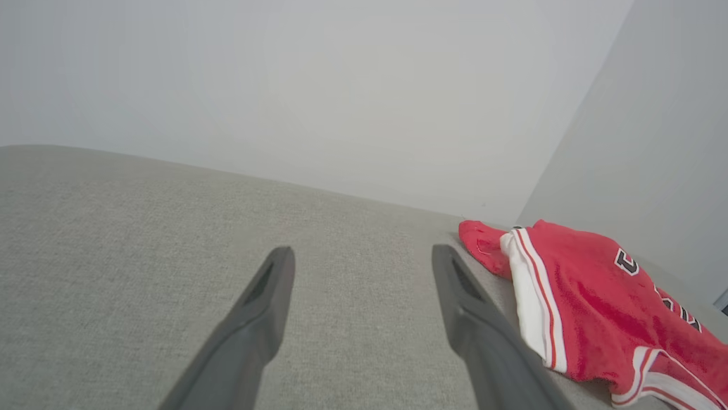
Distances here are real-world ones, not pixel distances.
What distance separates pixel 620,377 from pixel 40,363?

385 millimetres.

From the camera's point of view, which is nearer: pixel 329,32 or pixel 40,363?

Pixel 40,363.

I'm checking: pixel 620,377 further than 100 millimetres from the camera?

Yes.

